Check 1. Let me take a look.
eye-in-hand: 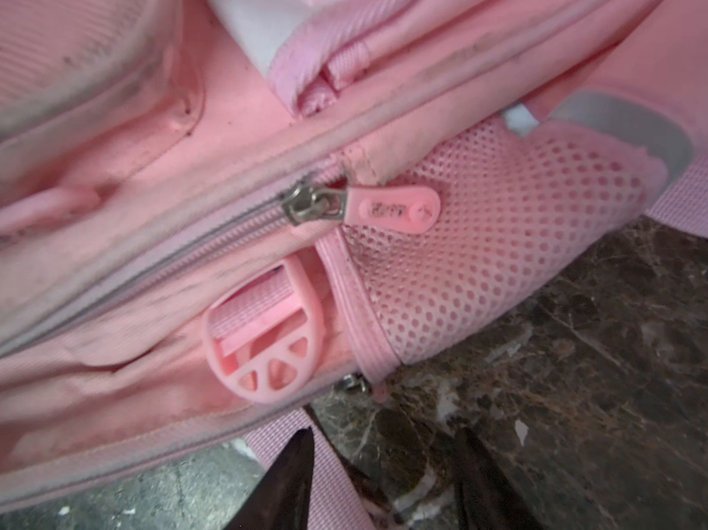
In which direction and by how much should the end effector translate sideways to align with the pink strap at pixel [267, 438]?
left 4.4 centimetres
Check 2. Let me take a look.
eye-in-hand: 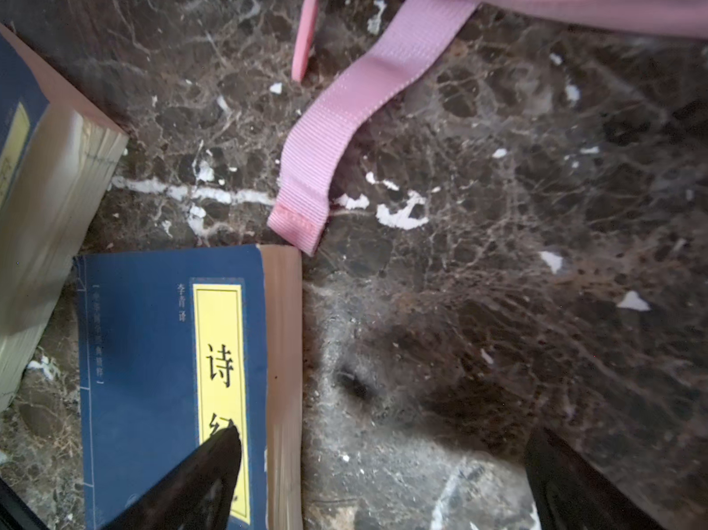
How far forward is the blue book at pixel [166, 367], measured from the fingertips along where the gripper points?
4.6 centimetres
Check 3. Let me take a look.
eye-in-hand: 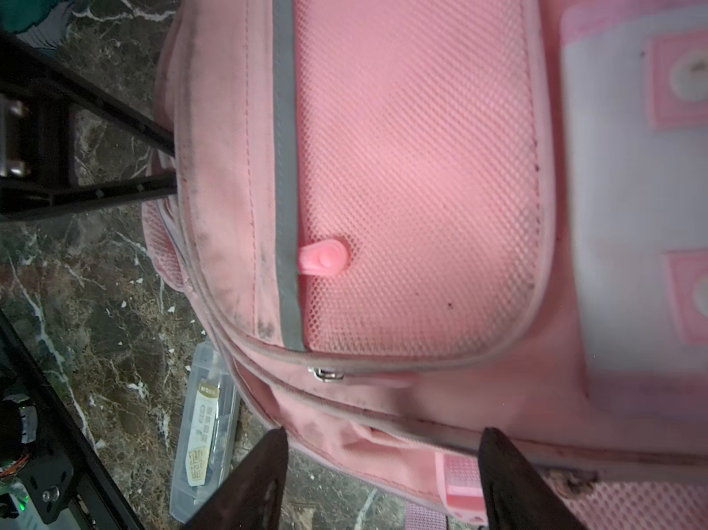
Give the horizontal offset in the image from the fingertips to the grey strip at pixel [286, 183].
left 3.7 centimetres
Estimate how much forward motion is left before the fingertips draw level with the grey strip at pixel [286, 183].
6.4 centimetres
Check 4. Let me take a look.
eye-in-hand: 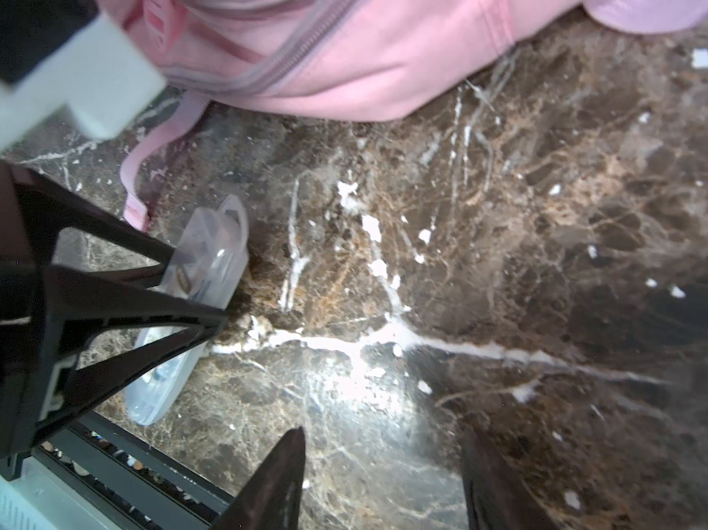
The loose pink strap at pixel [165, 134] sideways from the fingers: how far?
left 14.4 centimetres
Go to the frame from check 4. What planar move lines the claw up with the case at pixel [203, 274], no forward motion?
left 8.9 centimetres / up 1.9 centimetres
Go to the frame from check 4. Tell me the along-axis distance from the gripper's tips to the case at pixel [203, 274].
7.6 centimetres
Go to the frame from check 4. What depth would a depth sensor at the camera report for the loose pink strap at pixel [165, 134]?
20.3 centimetres
